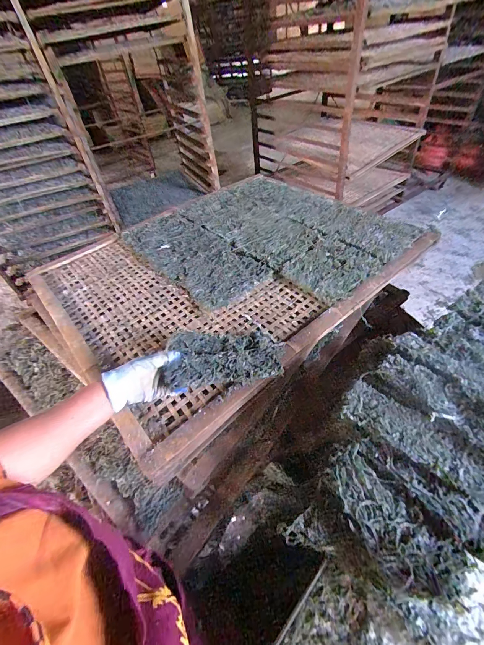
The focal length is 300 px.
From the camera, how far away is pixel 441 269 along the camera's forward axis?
7.697 feet

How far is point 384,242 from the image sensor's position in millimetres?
858

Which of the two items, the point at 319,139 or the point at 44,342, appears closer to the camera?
the point at 44,342

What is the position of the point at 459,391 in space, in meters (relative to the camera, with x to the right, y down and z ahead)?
(0.322, 0.101, 0.441)

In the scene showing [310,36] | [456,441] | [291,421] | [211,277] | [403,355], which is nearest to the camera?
[456,441]

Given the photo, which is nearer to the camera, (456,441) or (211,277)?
(456,441)

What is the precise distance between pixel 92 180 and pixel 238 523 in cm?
235.3

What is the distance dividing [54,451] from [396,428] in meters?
0.491

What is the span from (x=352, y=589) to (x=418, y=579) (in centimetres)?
9.6

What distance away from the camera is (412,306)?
2049mm

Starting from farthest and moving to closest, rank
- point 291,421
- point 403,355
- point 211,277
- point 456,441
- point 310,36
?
point 310,36, point 211,277, point 291,421, point 403,355, point 456,441

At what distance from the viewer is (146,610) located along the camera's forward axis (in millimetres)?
262

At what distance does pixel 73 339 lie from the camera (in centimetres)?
70.3

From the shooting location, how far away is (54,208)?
86.41 inches

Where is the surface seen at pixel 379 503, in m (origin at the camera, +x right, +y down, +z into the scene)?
(0.189, 0.249, 0.411)

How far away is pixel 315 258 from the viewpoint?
32.25 inches

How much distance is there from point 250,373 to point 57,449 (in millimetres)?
316

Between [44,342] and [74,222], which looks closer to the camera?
[44,342]

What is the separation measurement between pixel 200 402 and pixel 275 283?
379 millimetres

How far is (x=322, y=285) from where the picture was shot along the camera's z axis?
2.420 feet

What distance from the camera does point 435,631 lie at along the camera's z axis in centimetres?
37.0

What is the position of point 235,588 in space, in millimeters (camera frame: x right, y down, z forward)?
(-11, 427, 478)

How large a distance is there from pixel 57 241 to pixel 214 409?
2391mm
